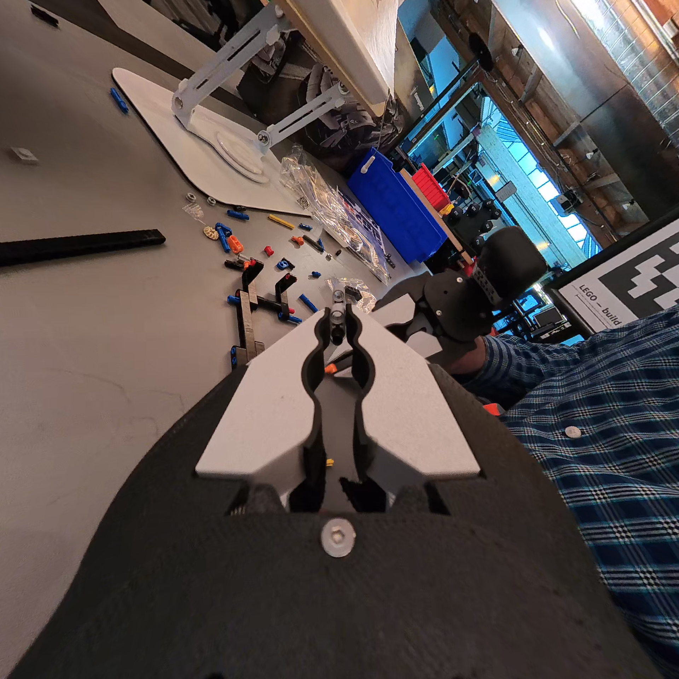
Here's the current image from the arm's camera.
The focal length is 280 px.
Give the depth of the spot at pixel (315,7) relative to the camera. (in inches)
8.4in
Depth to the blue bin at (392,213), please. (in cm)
71.2cm
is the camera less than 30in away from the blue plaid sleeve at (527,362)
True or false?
true
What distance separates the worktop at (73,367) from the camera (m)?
0.132m
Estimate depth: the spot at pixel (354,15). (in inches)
10.4in
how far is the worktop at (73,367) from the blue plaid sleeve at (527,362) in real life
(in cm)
44.3cm
